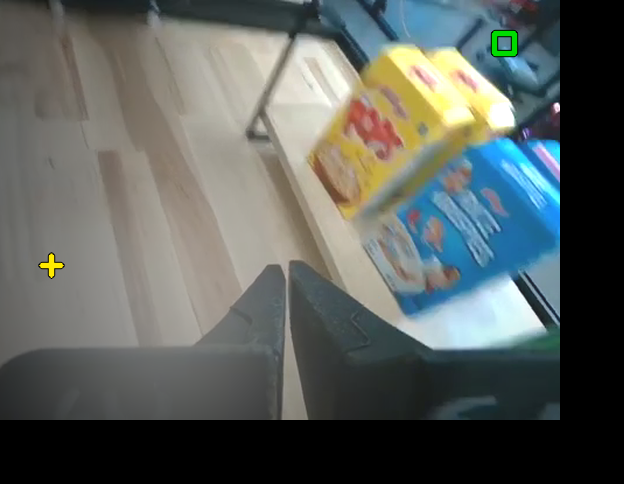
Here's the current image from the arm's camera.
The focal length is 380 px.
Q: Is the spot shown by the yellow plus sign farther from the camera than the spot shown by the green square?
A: No.
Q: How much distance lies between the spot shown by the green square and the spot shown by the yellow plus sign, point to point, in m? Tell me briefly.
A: About 5.035 meters.
